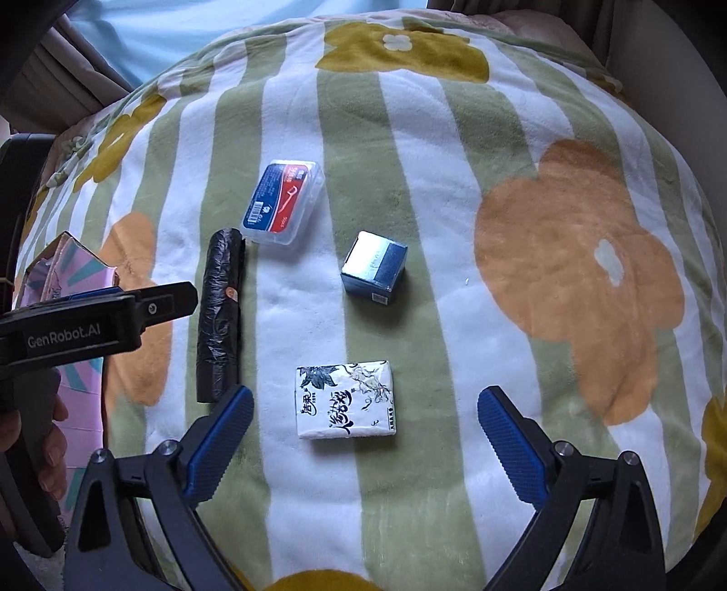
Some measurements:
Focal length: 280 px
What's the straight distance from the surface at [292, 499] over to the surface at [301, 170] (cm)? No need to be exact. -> Somewhere around 26 cm.
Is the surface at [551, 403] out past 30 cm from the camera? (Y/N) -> N.
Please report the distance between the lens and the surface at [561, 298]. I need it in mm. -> Roughly 184 mm.
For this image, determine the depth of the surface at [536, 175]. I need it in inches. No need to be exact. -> About 8 in from the camera.
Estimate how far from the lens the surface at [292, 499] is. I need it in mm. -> Estimated at 164 mm.
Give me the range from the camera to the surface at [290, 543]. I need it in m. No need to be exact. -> I'd estimate 0.14 m.
